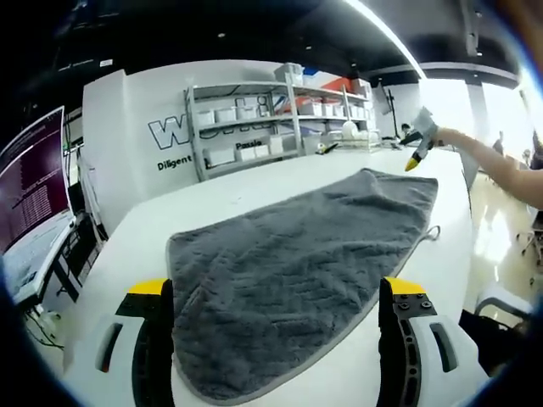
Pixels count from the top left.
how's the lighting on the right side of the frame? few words Very bright, overexposed
Distance of the metal rack at pixel 280,110 from the lens? I need it in cm. Format: JSON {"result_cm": 301.6}
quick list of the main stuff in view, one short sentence A grey cloth on a white table, black and white gripper parts with yellow tips, shelves holding white bins, a dark purple panel, and a person's arm.
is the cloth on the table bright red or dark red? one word Grey
how far is the metal rack at pixel 280,110 from the grey towel at pixel 288,263 in real life
I need it in cm. Format: JSON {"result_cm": 331.6}
